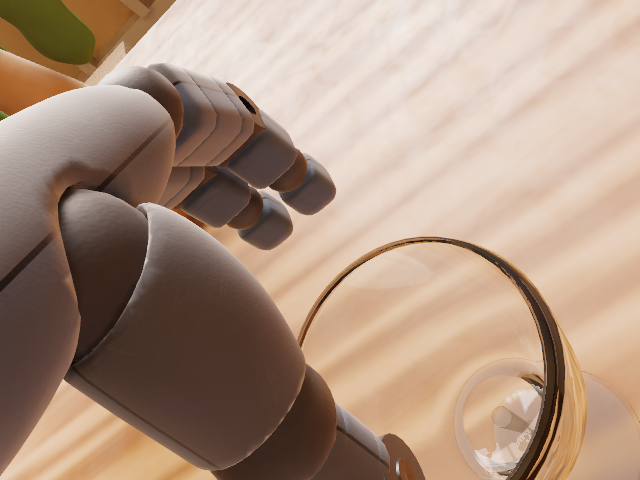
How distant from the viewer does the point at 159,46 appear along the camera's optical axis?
73.4cm

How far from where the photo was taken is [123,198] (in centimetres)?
8.3

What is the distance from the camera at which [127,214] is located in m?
0.074

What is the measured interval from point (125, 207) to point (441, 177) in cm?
31.9

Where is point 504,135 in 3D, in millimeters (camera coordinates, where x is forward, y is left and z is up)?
(356, -117, 66)

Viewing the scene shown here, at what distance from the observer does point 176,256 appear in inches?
2.87

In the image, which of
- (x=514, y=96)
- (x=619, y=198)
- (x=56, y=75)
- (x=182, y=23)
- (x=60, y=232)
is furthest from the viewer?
(x=182, y=23)

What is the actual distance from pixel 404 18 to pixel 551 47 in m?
0.139

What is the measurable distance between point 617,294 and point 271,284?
0.785ft

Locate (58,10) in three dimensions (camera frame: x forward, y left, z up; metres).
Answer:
(0.416, 0.194, 0.170)

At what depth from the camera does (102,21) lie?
8.226ft

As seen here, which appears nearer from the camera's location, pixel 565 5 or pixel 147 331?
pixel 147 331

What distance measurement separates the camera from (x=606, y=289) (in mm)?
283

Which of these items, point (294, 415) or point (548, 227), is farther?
point (548, 227)

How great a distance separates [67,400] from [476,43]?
479 millimetres

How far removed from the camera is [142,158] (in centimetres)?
8.9

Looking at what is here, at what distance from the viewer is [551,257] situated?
306mm

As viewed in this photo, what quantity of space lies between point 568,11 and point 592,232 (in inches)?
6.26

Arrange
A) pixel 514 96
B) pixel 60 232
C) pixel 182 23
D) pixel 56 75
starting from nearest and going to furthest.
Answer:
pixel 60 232 → pixel 514 96 → pixel 56 75 → pixel 182 23

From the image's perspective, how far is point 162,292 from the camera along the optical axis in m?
0.070

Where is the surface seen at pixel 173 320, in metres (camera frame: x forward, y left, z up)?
(0.071, 0.019, -0.010)

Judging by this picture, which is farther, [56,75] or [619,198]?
[56,75]

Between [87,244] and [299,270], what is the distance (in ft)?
1.154
